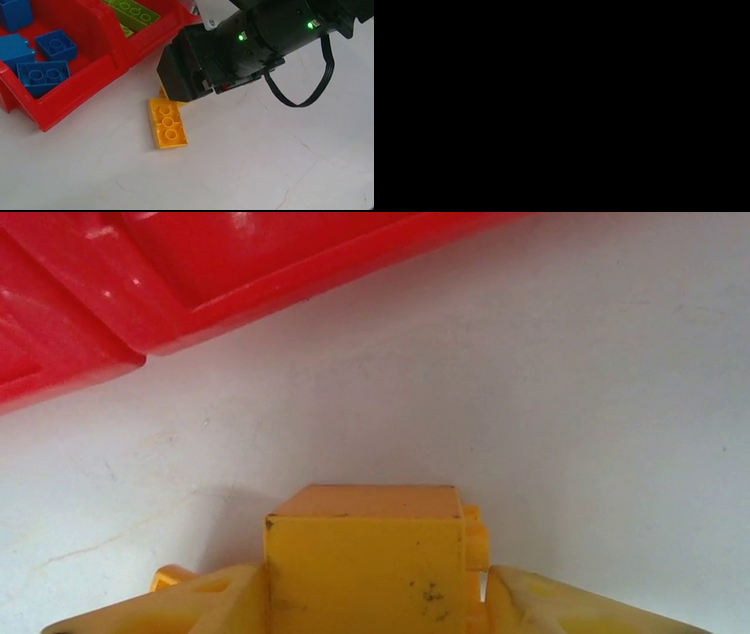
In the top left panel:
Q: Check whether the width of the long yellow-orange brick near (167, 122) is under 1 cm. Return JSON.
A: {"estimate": false}
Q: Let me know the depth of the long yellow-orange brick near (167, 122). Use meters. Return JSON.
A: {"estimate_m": 0.349}
